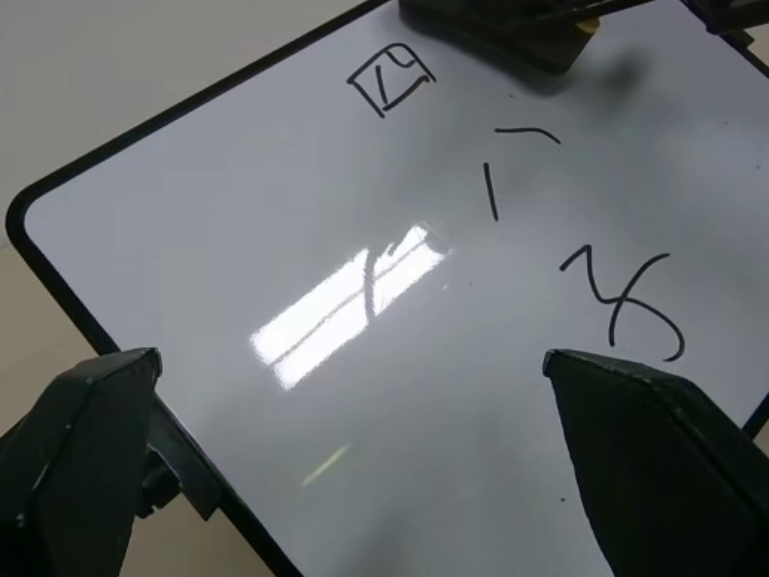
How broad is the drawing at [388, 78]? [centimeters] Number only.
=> 2.0
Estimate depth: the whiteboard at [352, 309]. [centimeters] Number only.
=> 17.5
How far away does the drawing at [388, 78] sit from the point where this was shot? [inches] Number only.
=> 8.2
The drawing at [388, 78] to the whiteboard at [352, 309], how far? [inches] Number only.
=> 3.6
